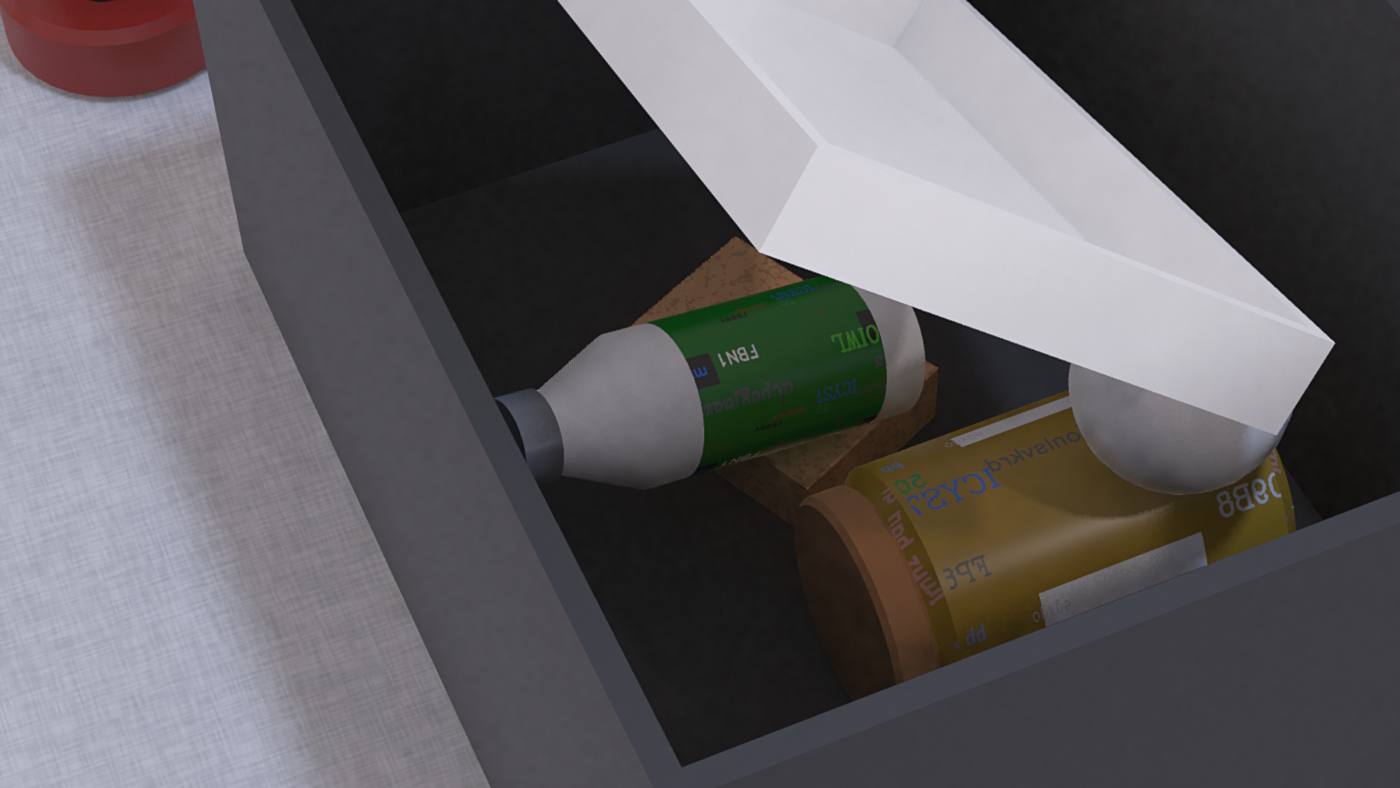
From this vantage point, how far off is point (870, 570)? 901 mm
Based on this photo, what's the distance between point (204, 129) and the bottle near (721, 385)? 294 mm
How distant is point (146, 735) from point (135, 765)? 11 mm
